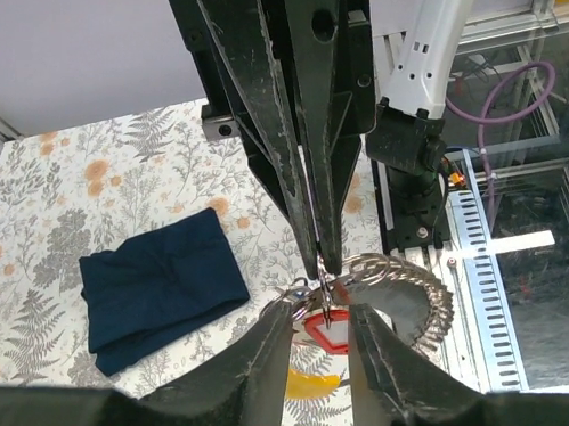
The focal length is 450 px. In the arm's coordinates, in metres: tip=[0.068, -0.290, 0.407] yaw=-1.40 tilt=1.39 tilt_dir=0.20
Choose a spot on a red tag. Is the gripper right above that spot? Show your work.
Red tag: at (331, 338)
Spot straight below the gripper: (326, 330)
Offset right in the image ≈ 0.000 m
Offset up in the image ≈ 0.000 m
Image right, in the arm's axes = (cos(yaw), sin(yaw)) = (cos(-1.40), sin(-1.40)) = (0.170, -0.985)
Image up, in the arm's axes = (-sin(yaw), cos(yaw)) = (0.985, 0.170)
Move = offset right × image right + offset up × image up = 0.000 × (0.170, -0.985) + 0.000 × (0.985, 0.170) = (0.000, 0.000) m
New position = tip + move = (0.068, -0.290) + (0.000, 0.000) = (0.068, -0.290) m
Distance to move = √(0.000² + 0.000²) = 0.000 m
Lined up (within 0.02 m)? 0.000 < 0.02, so yes
